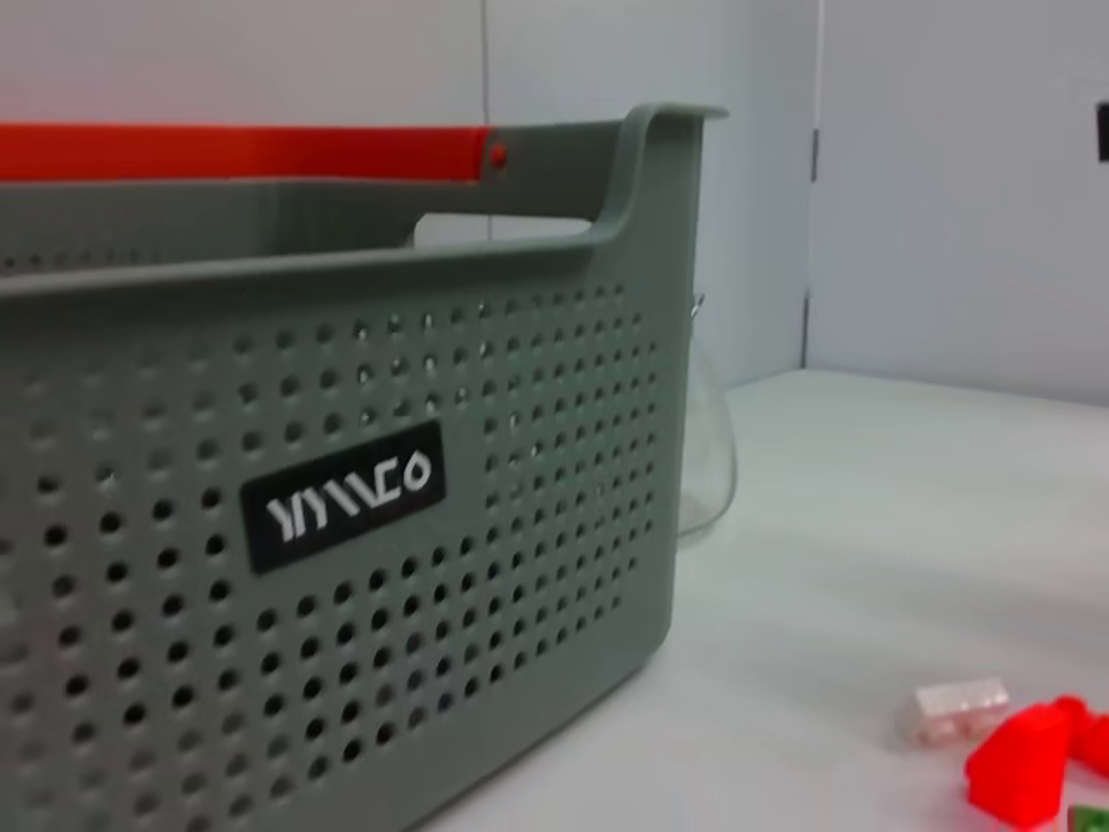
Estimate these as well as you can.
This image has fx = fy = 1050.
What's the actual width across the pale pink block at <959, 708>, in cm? 1.7
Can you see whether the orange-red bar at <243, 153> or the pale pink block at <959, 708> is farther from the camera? orange-red bar
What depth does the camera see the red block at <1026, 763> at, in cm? 28.8
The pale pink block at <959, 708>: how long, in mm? 33
